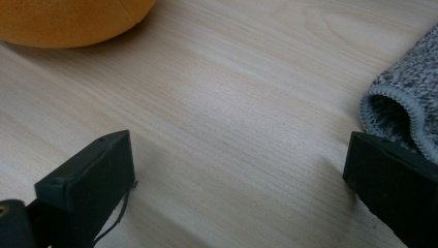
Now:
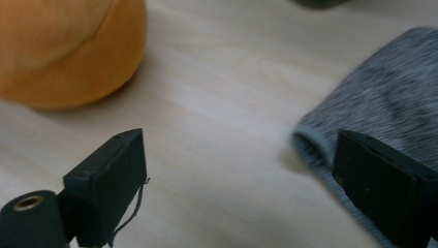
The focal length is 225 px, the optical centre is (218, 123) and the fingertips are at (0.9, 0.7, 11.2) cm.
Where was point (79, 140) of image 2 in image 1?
[73, 94]
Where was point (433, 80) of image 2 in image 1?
out of view
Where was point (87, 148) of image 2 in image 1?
[83, 104]
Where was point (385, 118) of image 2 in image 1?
out of view
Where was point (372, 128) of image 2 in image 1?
out of view
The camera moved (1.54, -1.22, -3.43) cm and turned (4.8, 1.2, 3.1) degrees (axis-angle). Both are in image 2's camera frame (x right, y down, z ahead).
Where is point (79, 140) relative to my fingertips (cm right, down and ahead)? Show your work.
Same point in image 1: (73, 94)
Lens distortion: small
Corrected for the turn = (73, 94) rotated by (-4.8, -1.2, -3.1) degrees = (66, 121)
Parallax in y = 121 - 140 = -19 px
Pixels from centre = 121 - 123 = -2 px
Depth = (focal length · move down - pixels from centre · move ahead) / parallax = (225 · (-1.22) - (-2) · (-3.43)) / (-19) = (-274.5 - 6.86) / (-19) = -281.36 / (-19) = 14.8 cm
Right of the camera = (x - centre x) · depth / focal length = (79 - 218) · 14.8 / 225 = -9.1 cm
Down from the camera = (y - centre y) · depth / focal length = (140 - 123) · 14.8 / 225 = 1.1 cm
From the fingertips = (right, down, depth) - fingertips = (-9.1, 1.1, 14.8) - (0.9, 0.7, 11.2) = (-10.0, 0.4, 3.6) cm
If I closed now, would that point be between the fingertips? no
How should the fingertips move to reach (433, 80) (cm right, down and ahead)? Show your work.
Same point in image 1: out of view, so can't triangulate
Depth ≈ 14.4 cm
Right of the camera = (x - centre x) · depth / focal length = (433 - 218) · 14.4 / 225 = 13.8 cm
Down from the camera = (y - centre y) · depth / focal length = (80 - 123) · 14.4 / 225 = -2.8 cm
From the fingertips = (right, down, depth) - fingertips = (13.8, -2.8, 14.4) - (0.9, 0.7, 11.2) = (12.9, -3.5, 3.2) cm
If I closed now, would that point be between the fingertips? no
